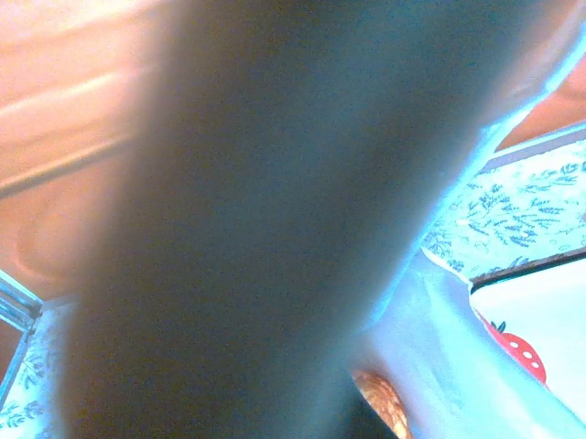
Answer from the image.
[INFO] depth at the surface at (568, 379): 11 inches
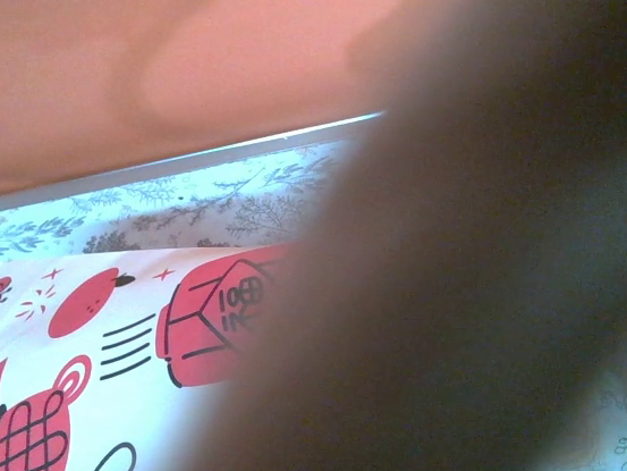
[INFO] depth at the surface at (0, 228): 16 inches
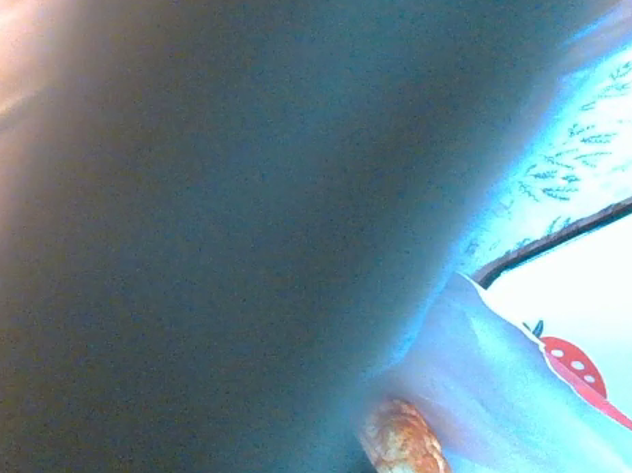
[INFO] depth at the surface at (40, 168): 17 inches
